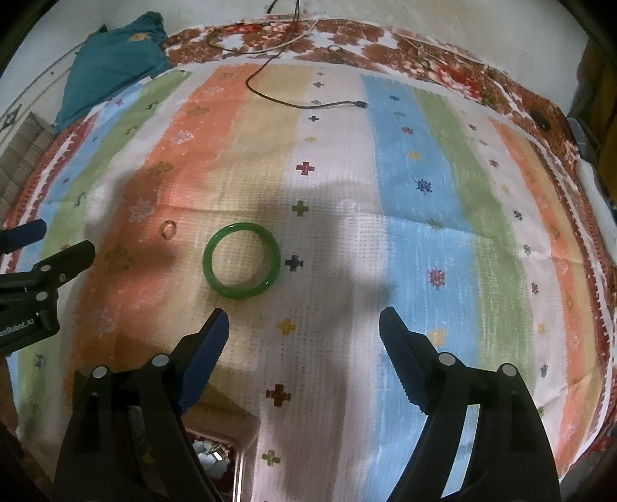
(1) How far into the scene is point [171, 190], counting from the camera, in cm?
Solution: 23.9 cm
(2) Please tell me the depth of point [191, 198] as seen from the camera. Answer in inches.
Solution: 9.3 in
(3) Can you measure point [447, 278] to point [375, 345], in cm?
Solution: 10.1 cm
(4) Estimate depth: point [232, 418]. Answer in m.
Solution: 0.137 m
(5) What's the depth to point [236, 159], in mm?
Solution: 261 mm
